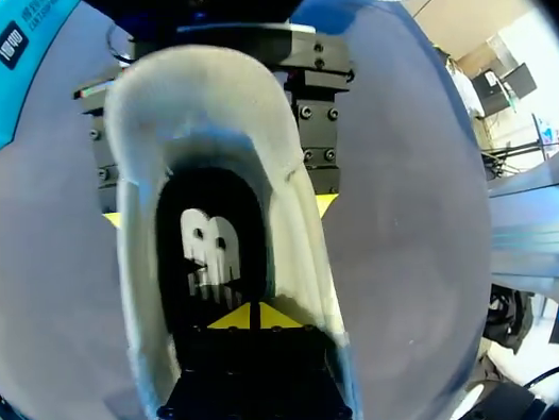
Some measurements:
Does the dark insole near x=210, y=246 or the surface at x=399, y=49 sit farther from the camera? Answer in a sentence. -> As for the dark insole near x=210, y=246 and the surface at x=399, y=49, the farther away is the surface at x=399, y=49.
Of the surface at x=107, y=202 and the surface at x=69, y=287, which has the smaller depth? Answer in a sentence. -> Measured from the camera, the closer of the surface at x=107, y=202 and the surface at x=69, y=287 is the surface at x=107, y=202.
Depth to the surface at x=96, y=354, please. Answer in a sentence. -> From the viewpoint of this photo, the surface at x=96, y=354 is 110 mm away.
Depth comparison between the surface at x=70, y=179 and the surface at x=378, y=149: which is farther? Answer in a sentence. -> Of the surface at x=70, y=179 and the surface at x=378, y=149, the one farther from the camera is the surface at x=378, y=149.
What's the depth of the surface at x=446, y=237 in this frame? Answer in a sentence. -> Seen from the camera, the surface at x=446, y=237 lies at a depth of 202 mm.
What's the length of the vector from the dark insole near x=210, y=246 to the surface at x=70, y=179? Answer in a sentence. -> Between the dark insole near x=210, y=246 and the surface at x=70, y=179, the distance is 142 mm.
